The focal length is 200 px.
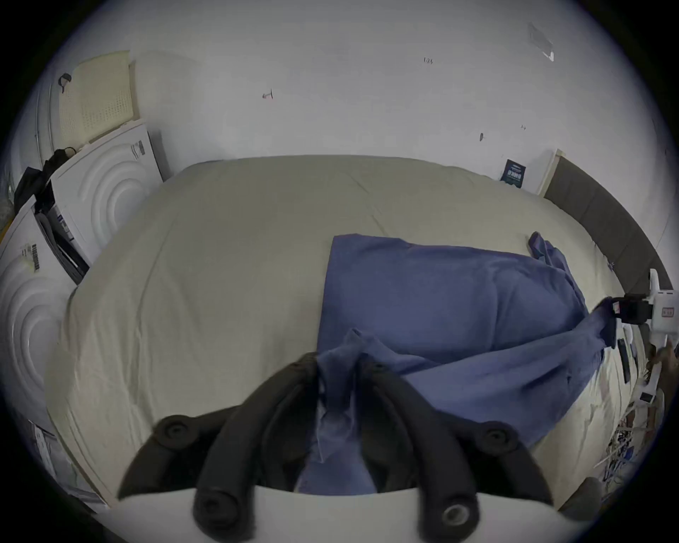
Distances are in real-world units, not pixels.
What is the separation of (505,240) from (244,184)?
0.698 metres

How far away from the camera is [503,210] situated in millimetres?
482

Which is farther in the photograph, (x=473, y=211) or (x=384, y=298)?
(x=473, y=211)

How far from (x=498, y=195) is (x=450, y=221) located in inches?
17.30

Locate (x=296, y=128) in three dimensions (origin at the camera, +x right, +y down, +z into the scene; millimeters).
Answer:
(-182, -606, 694)

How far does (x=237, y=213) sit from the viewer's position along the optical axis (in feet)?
1.255

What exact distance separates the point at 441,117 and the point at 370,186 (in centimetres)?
59.9

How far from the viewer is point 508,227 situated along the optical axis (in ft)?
1.343

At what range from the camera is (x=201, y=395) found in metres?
0.157

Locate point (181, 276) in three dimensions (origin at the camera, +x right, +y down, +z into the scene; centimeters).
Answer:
(-26.1, 0.6, 26.4)

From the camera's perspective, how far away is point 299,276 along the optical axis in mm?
273

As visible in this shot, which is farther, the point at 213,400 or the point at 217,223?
the point at 217,223

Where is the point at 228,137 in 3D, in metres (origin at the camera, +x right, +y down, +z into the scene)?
(-0.508, -0.617, 0.686)

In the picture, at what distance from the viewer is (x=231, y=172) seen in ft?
1.899

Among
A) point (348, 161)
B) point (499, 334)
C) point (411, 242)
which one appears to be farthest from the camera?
point (348, 161)

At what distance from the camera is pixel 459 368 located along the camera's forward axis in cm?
16.4

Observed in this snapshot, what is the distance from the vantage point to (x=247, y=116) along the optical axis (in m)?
0.629

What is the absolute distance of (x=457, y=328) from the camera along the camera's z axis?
216mm

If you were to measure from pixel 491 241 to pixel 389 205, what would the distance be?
244 millimetres

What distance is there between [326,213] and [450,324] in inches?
11.47

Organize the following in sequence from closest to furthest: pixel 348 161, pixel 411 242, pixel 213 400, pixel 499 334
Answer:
pixel 213 400, pixel 499 334, pixel 411 242, pixel 348 161

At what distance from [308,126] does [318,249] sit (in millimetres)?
695

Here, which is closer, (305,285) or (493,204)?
(305,285)
